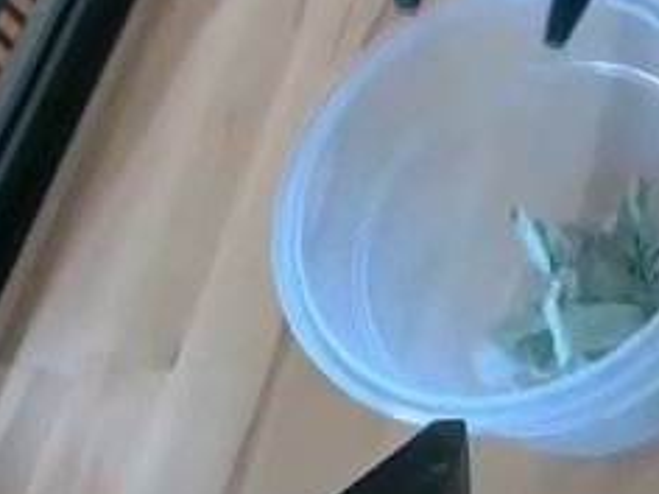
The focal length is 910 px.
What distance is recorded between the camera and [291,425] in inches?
11.36

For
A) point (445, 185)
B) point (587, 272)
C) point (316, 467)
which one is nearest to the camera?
point (587, 272)

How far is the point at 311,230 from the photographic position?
215 mm

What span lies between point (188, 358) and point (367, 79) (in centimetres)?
14.2

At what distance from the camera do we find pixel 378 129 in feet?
0.726

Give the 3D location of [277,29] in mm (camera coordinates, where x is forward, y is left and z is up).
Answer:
(372, 18, 85)

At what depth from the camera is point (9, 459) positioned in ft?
1.126

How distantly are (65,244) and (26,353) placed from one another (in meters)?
0.044

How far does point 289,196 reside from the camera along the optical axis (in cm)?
21.7

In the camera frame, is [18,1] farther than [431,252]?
Yes

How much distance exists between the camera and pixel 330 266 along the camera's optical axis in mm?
216

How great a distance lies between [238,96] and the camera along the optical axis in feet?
1.204

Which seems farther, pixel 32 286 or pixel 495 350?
pixel 32 286

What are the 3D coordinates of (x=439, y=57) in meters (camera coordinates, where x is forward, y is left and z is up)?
(0.215, -0.026, 0.045)

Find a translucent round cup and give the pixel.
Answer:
(515, 213)

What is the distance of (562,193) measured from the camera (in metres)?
0.244

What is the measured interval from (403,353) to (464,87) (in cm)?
6.6

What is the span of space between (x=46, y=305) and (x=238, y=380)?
99 mm
